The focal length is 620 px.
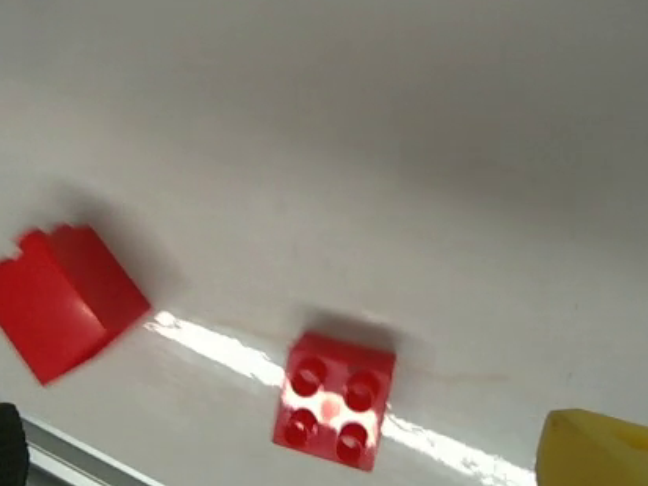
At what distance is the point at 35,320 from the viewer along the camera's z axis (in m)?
0.187

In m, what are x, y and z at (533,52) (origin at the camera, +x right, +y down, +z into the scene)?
(0.060, -0.055, 0.180)

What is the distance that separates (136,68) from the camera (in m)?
0.202

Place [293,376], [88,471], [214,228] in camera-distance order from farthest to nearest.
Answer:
[88,471] → [214,228] → [293,376]

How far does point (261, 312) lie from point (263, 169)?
0.155 feet

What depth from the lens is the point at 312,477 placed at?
0.210m

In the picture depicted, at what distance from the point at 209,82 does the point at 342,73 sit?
0.143 feet

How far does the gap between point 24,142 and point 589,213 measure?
0.619 ft

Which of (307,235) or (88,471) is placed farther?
(88,471)

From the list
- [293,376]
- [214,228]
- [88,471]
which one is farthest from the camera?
[88,471]

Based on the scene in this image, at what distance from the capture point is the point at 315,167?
19.6cm

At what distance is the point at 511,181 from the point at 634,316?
5.2cm

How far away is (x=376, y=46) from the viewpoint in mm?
188

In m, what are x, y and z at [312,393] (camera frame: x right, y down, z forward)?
(-0.004, 0.044, 0.184)

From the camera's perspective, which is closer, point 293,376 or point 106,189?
point 293,376

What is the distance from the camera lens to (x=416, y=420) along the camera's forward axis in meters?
0.201

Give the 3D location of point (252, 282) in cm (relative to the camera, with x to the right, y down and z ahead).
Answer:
(-2.4, 1.3, 20.5)

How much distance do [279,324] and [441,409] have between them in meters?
0.057

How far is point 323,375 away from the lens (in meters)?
0.184

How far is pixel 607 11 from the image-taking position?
6.92 inches

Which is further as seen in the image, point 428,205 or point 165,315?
point 165,315

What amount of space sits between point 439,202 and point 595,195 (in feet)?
0.142

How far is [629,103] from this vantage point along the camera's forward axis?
0.178 metres
